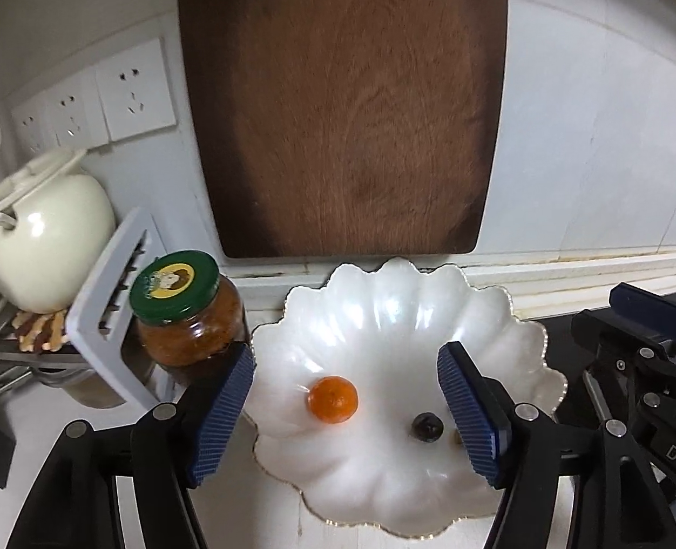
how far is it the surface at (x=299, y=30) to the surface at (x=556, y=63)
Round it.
My estimate is 25cm.
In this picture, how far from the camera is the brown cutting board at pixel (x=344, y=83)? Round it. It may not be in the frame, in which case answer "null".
About 23cm from the camera.
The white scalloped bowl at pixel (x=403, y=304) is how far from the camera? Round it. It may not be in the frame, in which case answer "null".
It's 37cm away.
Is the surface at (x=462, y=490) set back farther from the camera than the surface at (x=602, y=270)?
No.
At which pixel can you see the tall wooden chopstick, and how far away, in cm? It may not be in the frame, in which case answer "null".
null
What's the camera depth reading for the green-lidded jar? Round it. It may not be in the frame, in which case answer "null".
Depth: 23cm.
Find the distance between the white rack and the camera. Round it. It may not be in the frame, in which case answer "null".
23cm or so.
